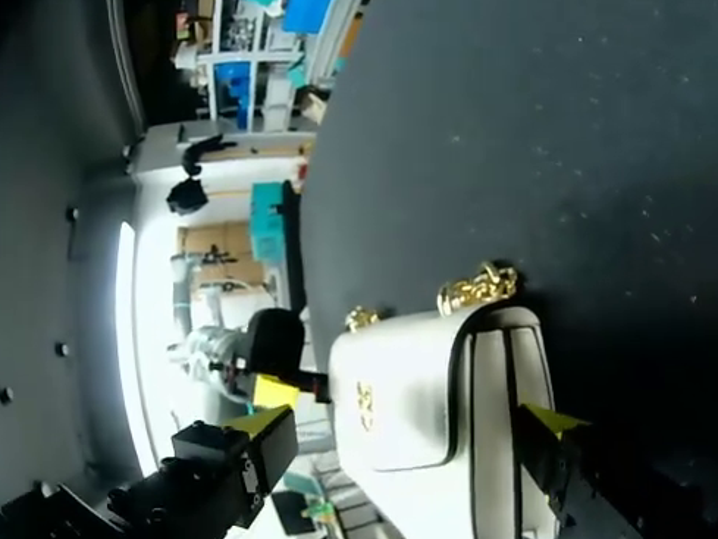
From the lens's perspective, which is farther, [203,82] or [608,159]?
[203,82]

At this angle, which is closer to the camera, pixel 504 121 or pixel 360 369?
pixel 504 121

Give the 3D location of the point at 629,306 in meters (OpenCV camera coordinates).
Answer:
(0.089, 0.011, 0.074)

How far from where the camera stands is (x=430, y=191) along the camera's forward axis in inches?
7.86

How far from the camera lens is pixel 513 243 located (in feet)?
0.427

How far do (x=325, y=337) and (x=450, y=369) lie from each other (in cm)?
51.9

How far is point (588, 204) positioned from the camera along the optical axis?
89 mm

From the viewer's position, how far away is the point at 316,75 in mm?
890

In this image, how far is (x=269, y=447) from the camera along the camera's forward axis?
86mm

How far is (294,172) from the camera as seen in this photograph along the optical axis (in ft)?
11.915

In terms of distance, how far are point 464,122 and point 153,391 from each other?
3629mm

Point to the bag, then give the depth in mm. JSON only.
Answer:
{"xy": [426, 414], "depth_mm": 111}

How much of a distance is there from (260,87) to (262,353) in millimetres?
3613

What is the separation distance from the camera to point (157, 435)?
2496 mm

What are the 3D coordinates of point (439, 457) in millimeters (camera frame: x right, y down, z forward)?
(28, 70, 97)

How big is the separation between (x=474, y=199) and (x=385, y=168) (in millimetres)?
135

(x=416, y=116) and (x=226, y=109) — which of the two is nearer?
(x=416, y=116)

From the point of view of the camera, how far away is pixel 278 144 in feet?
11.151
